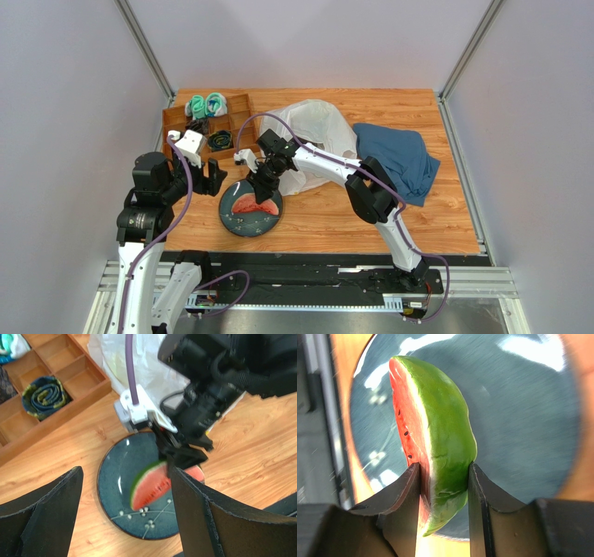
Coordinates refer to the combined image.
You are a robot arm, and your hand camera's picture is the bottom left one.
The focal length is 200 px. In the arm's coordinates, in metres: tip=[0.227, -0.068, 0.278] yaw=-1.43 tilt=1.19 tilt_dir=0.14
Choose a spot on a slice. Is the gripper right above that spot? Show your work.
Slice: at (149, 485)
Spot straight below the gripper: (126, 497)
Gap right in the image ~ 0.040 m
Gap up in the image ~ 0.019 m
Image right, in the arm's axes = (cos(yaw), sin(yaw)) = (cos(-1.43), sin(-1.43)) = (0.140, -0.990)
Image up, in the arm's axes = (-sin(yaw), cos(yaw)) = (0.990, 0.140)
Move = gap right * image right + gap up * image up = 0.040 * (0.140, -0.990) + 0.019 * (0.990, 0.140) = (0.024, -0.037) m
Target = tip + move = (0.227, -0.068) + (0.024, -0.037) = (0.251, -0.105) m
Distance to move = sqrt(0.024**2 + (-0.037)**2) = 0.044 m
Lined up (within 0.02 m)? 0.044 >= 0.02, so no
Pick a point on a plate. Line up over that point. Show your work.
Plate: at (122, 487)
Spot straight below the gripper: (126, 497)
Gap right in the image ~ -0.008 m
Gap up in the image ~ 0.020 m
Image right, in the arm's axes = (cos(yaw), sin(yaw)) = (cos(-1.43), sin(-1.43)) = (0.140, -0.990)
Image up, in the arm's axes = (-sin(yaw), cos(yaw)) = (0.990, 0.140)
Move = gap right * image right + gap up * image up = -0.008 * (0.140, -0.990) + 0.020 * (0.990, 0.140) = (0.019, 0.011) m
Target = tip + move = (0.227, -0.068) + (0.019, 0.011) = (0.246, -0.057) m
Distance to move = sqrt(0.019**2 + 0.011**2) = 0.022 m
Already lined up (within 0.02 m)? 0.022 >= 0.02, so no
